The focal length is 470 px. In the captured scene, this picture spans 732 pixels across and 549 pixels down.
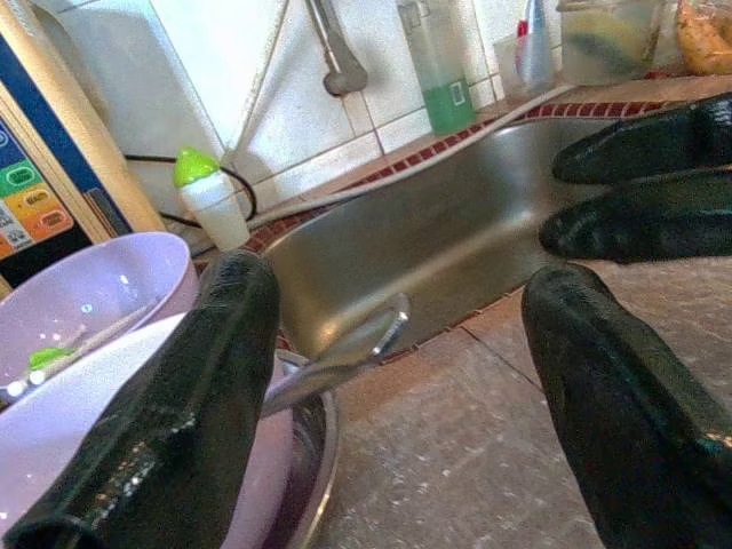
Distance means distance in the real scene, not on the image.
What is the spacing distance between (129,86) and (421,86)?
35.4 cm

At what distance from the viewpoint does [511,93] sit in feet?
2.059

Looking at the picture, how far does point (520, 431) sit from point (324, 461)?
0.078 meters

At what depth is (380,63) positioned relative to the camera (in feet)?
1.994

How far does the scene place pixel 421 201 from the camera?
0.578 metres

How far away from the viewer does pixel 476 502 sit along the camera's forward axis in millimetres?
160

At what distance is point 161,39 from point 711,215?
56.3 cm

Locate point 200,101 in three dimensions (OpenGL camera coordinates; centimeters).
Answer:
(-19.7, 20.5, -54.3)

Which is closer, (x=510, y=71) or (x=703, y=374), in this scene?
(x=703, y=374)

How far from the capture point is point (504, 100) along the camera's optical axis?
2.193 ft

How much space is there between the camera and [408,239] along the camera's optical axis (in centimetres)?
58.7

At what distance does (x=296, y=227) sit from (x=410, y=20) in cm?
29.4

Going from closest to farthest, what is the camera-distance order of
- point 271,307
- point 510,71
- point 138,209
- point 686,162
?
1. point 271,307
2. point 686,162
3. point 138,209
4. point 510,71

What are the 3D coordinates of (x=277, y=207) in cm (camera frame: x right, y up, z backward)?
(-11.7, 8.7, -59.8)

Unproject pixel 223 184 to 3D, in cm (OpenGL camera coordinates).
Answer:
(-15.0, 9.4, -48.0)

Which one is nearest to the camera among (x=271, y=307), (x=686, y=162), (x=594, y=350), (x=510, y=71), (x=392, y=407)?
(x=594, y=350)

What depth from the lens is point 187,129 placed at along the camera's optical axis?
21.49 inches

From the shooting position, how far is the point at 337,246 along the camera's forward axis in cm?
55.5

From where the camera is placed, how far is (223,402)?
0.222 feet

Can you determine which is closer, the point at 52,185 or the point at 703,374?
the point at 703,374

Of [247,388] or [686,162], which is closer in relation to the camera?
[247,388]

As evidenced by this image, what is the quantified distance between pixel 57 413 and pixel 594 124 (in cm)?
53.7

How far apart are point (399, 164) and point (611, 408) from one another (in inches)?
21.04
